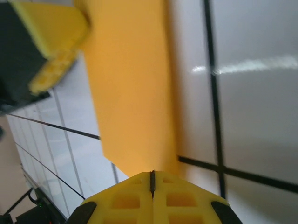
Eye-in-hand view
Q1. Kindly provide the distance between the paper at (132, 93) and the spot at pixel (142, 161). (Unit: inches) Digits only.
A1. 1.9

Q2. In terms of distance to the camera, which is greater: the paper at (132, 93) or the spot at pixel (59, 200)?
A2. spot at pixel (59, 200)

Q3. Find the depth of the spot at pixel (30, 8). (Unit: inches) Digits only.
A3. 4.2

Q4. the spot at pixel (142, 161) further than 2.1 in from cam
A4. yes

Q5. How far from the camera would you say the spot at pixel (268, 85) is (inches)? Digits only.
A5. 2.6

Q6. Guess how far the spot at pixel (223, 62) is from the lens. (Unit: inches) Digits only.
A6. 2.9

Q7. Camera distance of the spot at pixel (276, 107) (inches)? Digits only.
A7. 2.6

Q8. How far does the camera sit from the spot at pixel (247, 17) (inches)? Digits only.
A8. 2.5

